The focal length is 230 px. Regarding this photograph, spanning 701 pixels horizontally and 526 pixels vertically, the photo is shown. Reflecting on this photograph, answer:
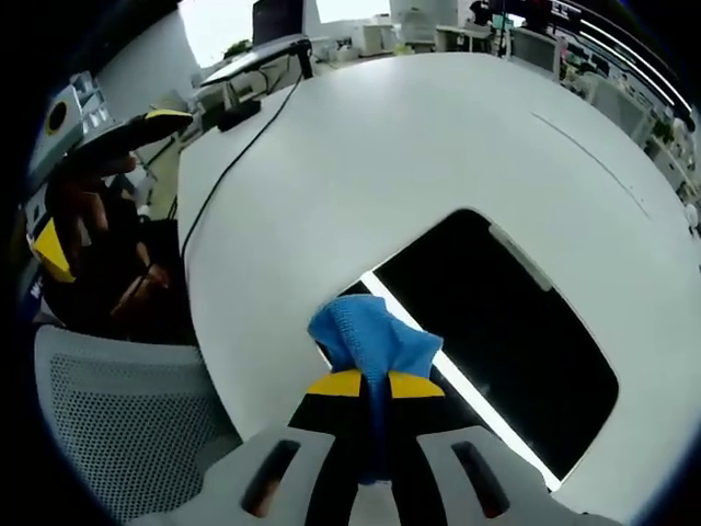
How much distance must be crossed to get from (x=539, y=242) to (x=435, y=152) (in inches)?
5.51

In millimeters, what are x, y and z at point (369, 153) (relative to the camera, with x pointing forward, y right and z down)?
(226, 5, -122)

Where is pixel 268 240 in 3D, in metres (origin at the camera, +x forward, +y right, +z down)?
(0.188, -0.084, -0.024)

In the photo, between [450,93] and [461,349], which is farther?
[450,93]

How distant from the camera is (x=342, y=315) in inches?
4.43

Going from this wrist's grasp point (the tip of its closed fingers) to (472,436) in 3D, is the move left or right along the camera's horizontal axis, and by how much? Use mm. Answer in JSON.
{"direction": "right", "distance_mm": 21}

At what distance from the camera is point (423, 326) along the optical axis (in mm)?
138

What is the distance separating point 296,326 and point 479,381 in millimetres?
126

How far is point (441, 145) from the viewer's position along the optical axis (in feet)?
0.736

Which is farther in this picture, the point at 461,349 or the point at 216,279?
the point at 216,279

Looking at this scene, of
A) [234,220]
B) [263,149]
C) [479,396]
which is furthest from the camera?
[263,149]

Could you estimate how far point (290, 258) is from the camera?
17.7 cm

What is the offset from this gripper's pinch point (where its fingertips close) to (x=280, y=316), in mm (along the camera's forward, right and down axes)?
(28, -72, -21)

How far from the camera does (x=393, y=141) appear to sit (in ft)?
0.766

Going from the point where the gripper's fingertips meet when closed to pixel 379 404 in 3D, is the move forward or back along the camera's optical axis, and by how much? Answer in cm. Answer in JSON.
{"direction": "back", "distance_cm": 4.0}

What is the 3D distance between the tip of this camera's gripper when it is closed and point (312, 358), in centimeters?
4.7

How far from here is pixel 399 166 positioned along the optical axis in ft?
0.695

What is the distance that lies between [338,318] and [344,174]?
0.508 ft

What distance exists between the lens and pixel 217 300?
0.167 m

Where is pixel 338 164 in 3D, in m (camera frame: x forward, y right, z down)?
(0.223, -0.027, -0.107)

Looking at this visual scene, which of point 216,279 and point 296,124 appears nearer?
point 216,279

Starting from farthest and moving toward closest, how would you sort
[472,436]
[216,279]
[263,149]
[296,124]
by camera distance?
[296,124], [263,149], [216,279], [472,436]

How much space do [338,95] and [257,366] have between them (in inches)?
16.48

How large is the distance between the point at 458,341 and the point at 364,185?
0.503 feet

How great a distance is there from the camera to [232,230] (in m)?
0.201

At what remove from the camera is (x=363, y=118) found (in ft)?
0.881

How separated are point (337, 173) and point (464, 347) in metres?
0.190
